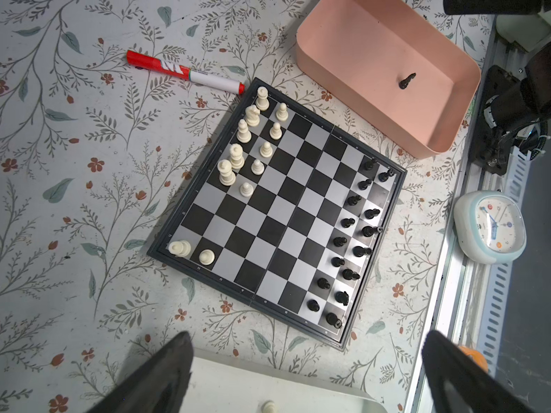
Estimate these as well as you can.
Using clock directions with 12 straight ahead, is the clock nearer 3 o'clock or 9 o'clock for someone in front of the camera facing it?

9 o'clock

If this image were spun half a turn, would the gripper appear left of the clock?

no

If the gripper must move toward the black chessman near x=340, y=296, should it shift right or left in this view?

right

